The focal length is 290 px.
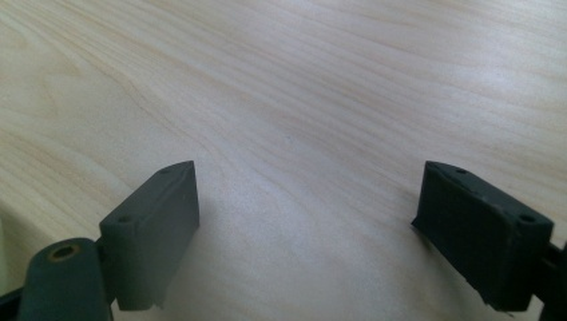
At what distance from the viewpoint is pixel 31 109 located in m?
0.127

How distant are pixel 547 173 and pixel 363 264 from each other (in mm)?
82

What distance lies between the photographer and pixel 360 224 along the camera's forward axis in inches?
4.01

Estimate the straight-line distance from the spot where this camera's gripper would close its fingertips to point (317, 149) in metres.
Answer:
0.013

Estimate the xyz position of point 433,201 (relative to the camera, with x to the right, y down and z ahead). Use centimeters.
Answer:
(4.2, 1.2, 8.1)

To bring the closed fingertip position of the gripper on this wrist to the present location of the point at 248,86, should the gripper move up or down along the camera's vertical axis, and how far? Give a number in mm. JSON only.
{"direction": "up", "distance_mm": 40}

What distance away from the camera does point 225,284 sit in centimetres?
9.2

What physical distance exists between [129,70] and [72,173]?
0.055 m

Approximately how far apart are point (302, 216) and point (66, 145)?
100mm

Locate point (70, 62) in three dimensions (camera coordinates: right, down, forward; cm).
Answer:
(-10.4, -4.8, 14.1)

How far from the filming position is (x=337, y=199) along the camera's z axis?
10.6 centimetres

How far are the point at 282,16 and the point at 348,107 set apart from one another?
6.9cm

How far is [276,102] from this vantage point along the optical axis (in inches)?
5.05

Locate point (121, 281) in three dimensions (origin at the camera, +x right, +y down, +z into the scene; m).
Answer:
(-0.034, 0.026, 0.061)

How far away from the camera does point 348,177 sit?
0.363 ft

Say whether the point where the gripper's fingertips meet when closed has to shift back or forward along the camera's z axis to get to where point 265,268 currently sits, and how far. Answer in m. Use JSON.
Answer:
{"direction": "back", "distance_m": 0.018}

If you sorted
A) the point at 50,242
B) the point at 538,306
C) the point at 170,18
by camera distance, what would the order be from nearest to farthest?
the point at 538,306 → the point at 50,242 → the point at 170,18

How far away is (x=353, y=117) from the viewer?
0.407 ft

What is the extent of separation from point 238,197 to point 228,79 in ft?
0.194

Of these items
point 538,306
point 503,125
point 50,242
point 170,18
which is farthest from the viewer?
point 170,18

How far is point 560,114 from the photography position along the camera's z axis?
124mm

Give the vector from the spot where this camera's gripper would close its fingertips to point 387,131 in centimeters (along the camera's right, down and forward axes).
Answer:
(3.5, -1.8, 0.8)

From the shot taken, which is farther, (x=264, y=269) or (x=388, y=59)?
(x=388, y=59)

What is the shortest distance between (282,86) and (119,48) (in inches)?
3.39

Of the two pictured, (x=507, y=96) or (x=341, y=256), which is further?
(x=507, y=96)

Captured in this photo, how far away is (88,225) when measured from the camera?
102 millimetres

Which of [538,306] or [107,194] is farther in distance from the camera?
[107,194]
